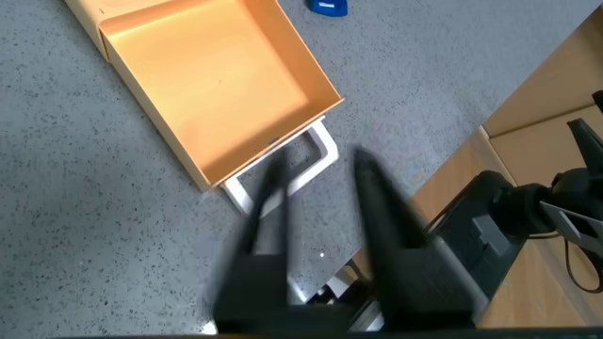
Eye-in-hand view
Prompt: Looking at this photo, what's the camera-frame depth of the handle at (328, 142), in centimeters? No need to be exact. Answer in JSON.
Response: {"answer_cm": 39}

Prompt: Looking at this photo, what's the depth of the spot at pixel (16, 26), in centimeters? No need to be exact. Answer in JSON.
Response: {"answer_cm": 31}

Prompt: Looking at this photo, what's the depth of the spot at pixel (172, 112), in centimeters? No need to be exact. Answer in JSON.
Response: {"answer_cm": 35}

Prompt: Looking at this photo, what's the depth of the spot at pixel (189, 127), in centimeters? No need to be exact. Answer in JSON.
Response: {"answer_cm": 35}

